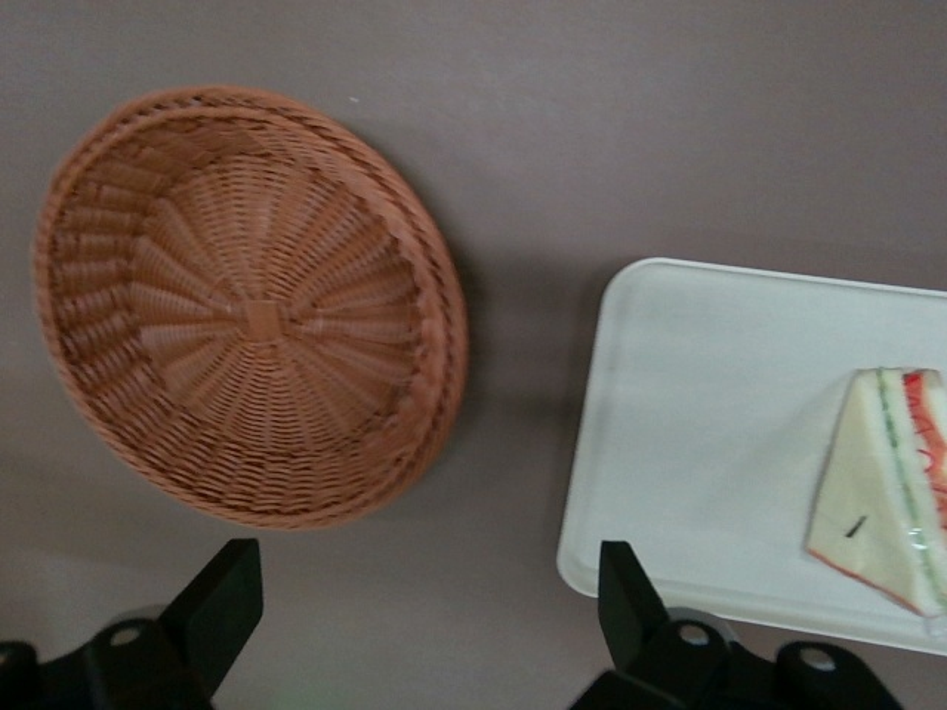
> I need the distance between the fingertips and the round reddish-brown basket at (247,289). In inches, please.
I estimate 11.7 in.
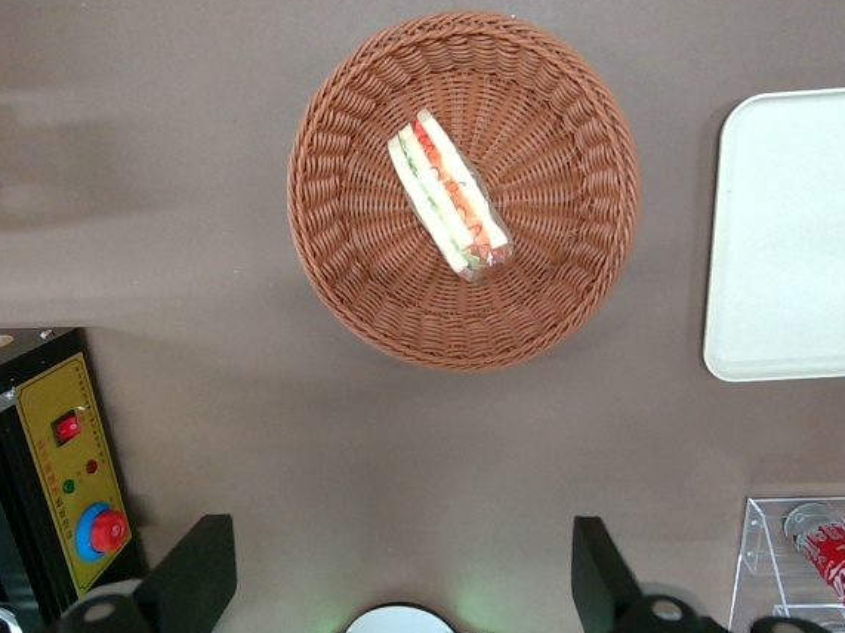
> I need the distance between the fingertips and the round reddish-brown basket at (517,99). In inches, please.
I estimate 16.5 in.
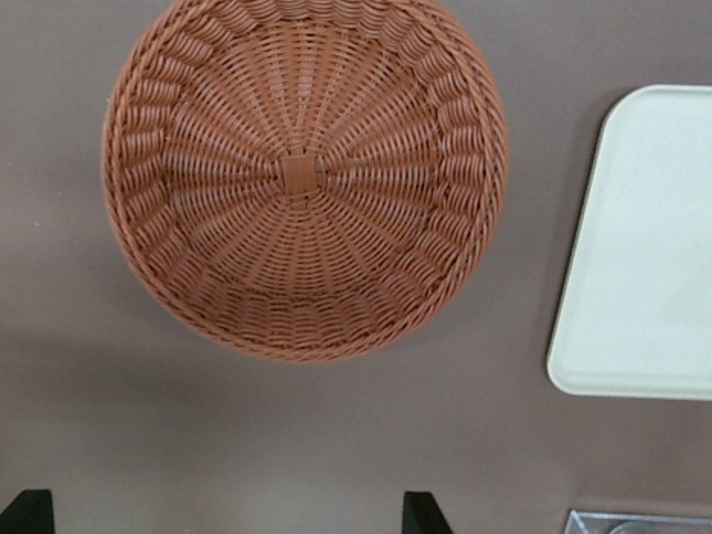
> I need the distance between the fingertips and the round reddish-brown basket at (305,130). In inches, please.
I estimate 13.7 in.
